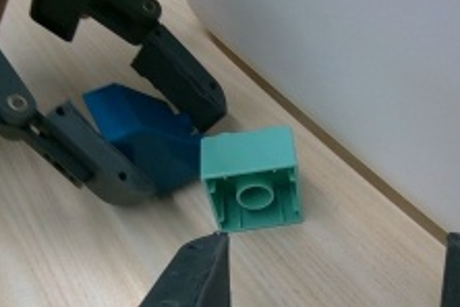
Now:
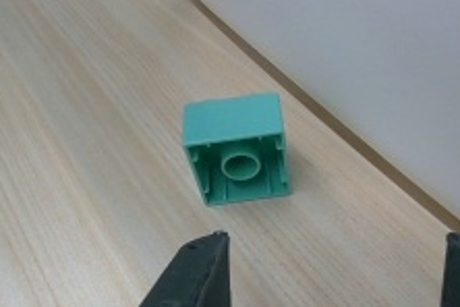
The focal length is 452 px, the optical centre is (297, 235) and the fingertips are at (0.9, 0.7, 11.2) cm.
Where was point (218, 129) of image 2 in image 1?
[234, 163]
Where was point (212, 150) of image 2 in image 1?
[228, 182]
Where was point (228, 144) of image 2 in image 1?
[244, 176]
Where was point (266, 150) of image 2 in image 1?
[279, 181]
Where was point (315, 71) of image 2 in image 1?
[327, 106]
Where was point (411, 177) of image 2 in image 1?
[418, 206]
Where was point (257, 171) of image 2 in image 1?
[271, 200]
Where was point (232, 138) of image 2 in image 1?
[247, 172]
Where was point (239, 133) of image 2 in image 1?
[254, 167]
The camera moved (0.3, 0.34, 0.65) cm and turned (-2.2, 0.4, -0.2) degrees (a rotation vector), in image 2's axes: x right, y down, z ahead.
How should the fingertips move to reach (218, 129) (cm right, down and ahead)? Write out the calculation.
Match in image 1: (234, 163)
Lens distortion: small
Corrected for the turn = (234, 163) rotated by (2.2, -0.4, 0.2) degrees = (231, 145)
Parallax in y = 145 - 129 = 16 px
Pixels from centre = 145 - 235 = -90 px
Depth = (focal length × move down - pixels from centre × move ahead) / parallax = (452 × 0.34 - (-90) × 0.65) / 16 = (153.68 - (-58.5)) / 16 = 212.18 / 16 = 13.3 cm
Right of the camera = (x - centre x) × depth / focal length = (218 - 297) × 13.3 / 452 = -2.3 cm
Down from the camera = (y - centre y) × depth / focal length = (129 - 235) × 13.3 / 452 = -3.1 cm
Offset = (right, down, depth) - fingertips = (-2.3, -3.1, 13.3) - (0.9, 0.7, 11.2) = (-3.2, -3.8, 2.1) cm
Would the fingertips close on that exact spot? no
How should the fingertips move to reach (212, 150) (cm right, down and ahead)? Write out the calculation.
Match in image 1: (228, 182)
Lens distortion: small
Corrected for the turn = (228, 182) rotated by (2.2, -0.4, 0.2) degrees = (225, 164)
Parallax in y = 164 - 150 = 14 px
Pixels from centre = 164 - 235 = -71 px
Depth = (focal length × move down - pixels from centre × move ahead) / parallax = (452 × 0.34 - (-71) × 0.65) / 14 = (153.68 - (-46.15)) / 14 = 199.83 / 14 = 14.3 cm
Right of the camera = (x - centre x) × depth / focal length = (212 - 297) × 14.3 / 452 = -2.7 cm
Down from the camera = (y - centre y) × depth / focal length = (150 - 235) × 14.3 / 452 = -2.7 cm
Offset = (right, down, depth) - fingertips = (-2.7, -2.7, 14.3) - (0.9, 0.7, 11.2) = (-3.6, -3.4, 3.1) cm
Would the fingertips close on that exact spot? no
